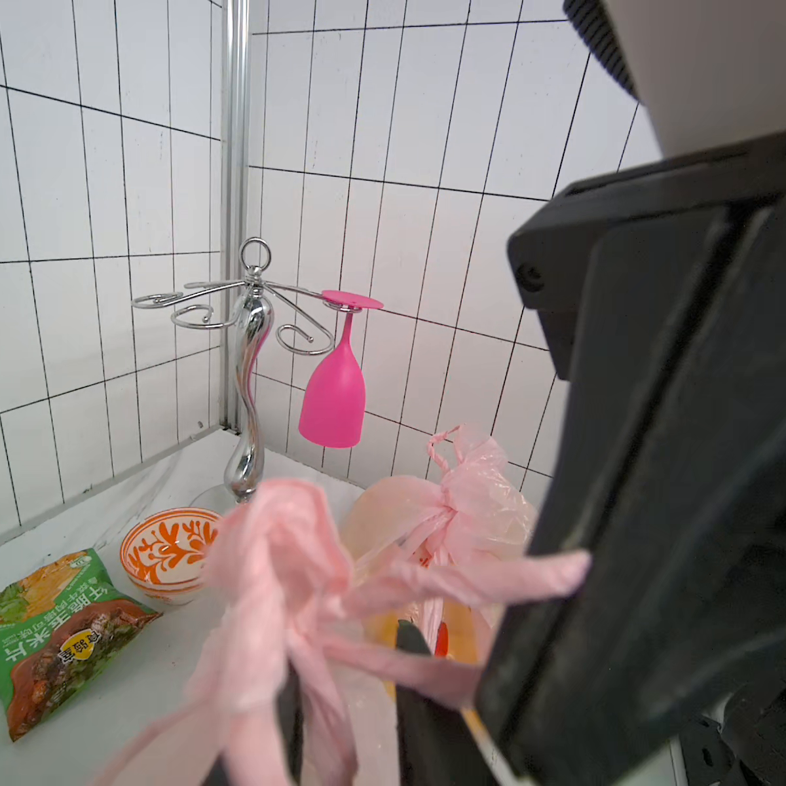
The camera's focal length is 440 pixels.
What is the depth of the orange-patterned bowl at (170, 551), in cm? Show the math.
Physical size ≈ 10.2 cm
Edge pixels: (152, 597), (177, 508)
Size in pixels = √((177 − 152)² + (597 − 508)²) = 92 px
Depth = focal length × physical size ÷ size in pixels = 440 × 10.2 ÷ 92 = 48.8 cm
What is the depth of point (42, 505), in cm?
59.2
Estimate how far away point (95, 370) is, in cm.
60.8
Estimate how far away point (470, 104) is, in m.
0.549
